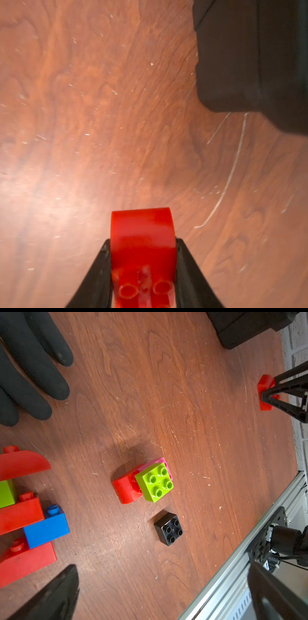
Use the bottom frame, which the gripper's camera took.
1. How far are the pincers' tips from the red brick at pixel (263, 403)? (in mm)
357 mm
